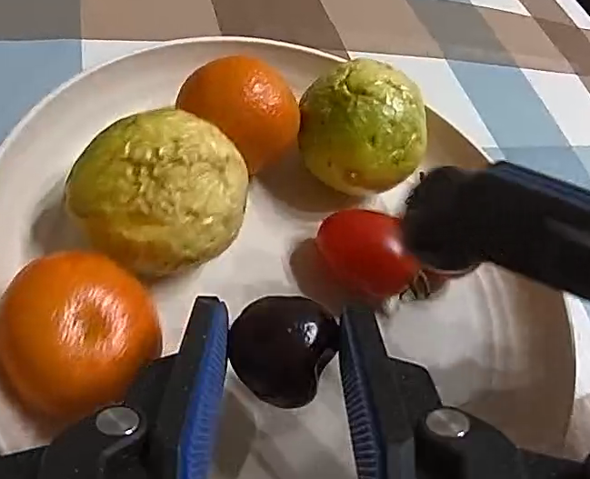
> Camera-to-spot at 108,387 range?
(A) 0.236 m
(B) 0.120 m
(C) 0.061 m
(B)
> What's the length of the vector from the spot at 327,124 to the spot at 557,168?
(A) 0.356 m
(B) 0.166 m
(B)
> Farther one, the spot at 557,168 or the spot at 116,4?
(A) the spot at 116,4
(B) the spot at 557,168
(B)
